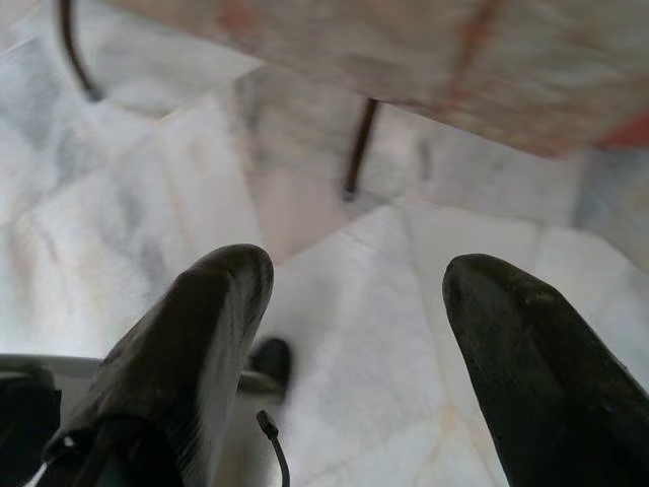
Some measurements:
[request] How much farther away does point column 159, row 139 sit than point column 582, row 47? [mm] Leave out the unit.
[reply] 404
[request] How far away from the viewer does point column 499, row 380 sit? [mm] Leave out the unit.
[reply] 76
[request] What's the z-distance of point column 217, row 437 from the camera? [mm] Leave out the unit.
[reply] 72
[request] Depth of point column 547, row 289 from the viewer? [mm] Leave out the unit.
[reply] 74
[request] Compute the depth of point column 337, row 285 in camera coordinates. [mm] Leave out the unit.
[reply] 654
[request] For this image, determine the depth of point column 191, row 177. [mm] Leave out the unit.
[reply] 675
